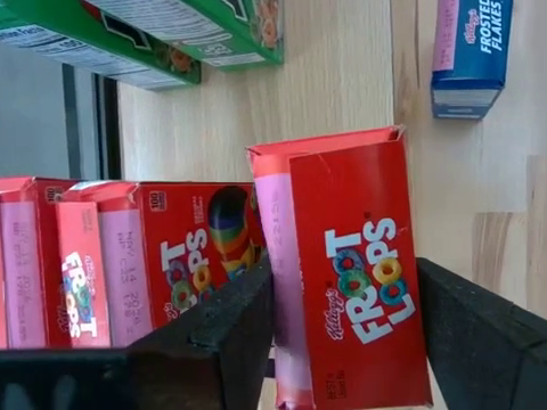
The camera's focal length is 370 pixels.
Query: What's the distance to pixel <266, 358> from the camera position? A rough figure will do.
Result: I'd say 0.09 m.
Query: what is distance of pixel <410, 257> to the camera
A rough figure will do.
Result: It's about 0.09 m away.
Query: What's the depth of pixel <384, 38> in this frame? A rough figure will do.
Result: Estimated at 0.20 m.
Query: I'd like the distance from the camera to pixel <284, 358>. A rough figure will do.
Result: Somewhere near 0.10 m.
Query: Tell me the distance from the viewpoint to pixel <447, 67>. A rough figure will do.
Result: About 0.21 m.
Query: Depth to pixel <75, 244>, please. A rough figure will do.
Result: The camera is 0.13 m from pixel <75, 244>.
